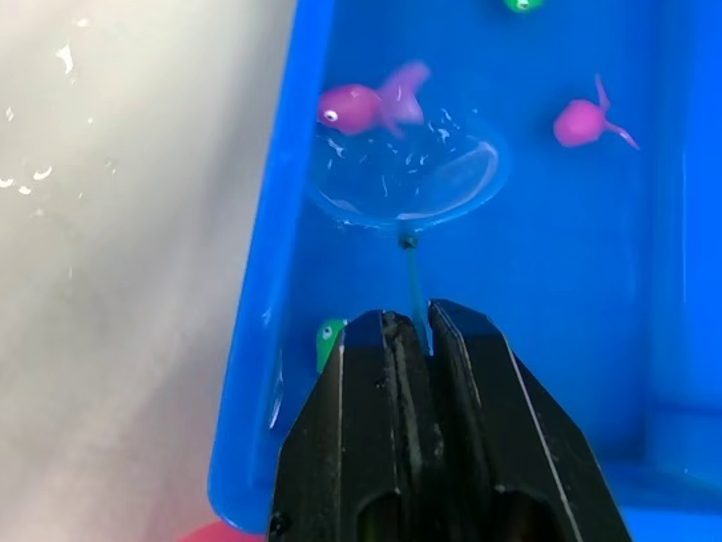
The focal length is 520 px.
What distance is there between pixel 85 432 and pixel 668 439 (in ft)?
0.693

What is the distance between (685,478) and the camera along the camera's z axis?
17.6 cm

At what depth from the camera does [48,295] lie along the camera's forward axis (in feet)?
0.621

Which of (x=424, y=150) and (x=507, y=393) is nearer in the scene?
(x=507, y=393)

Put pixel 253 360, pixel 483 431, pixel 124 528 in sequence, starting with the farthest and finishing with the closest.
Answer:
pixel 124 528, pixel 253 360, pixel 483 431

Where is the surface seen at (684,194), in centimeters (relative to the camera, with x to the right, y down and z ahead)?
(13.2, -3.1, 20.6)

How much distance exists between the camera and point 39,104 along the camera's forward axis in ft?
0.670

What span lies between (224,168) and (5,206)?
79mm

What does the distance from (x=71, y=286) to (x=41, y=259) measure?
0.014 metres

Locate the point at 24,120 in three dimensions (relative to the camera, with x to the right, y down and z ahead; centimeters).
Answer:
(-12.8, -5.8, 20.2)

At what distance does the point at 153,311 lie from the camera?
19.4cm

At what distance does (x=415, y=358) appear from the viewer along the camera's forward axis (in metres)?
0.074

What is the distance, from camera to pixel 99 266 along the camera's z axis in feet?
0.637

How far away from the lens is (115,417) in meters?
0.185

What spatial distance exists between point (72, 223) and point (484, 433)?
187 millimetres

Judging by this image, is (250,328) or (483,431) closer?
(483,431)

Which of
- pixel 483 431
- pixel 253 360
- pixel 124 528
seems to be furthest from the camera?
pixel 124 528

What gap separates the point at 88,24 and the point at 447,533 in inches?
9.39

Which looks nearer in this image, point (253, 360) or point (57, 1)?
point (253, 360)

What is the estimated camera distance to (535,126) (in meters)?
0.209

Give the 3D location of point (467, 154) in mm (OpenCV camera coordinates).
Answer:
(41, -45, 200)

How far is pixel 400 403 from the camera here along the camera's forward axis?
0.066 metres
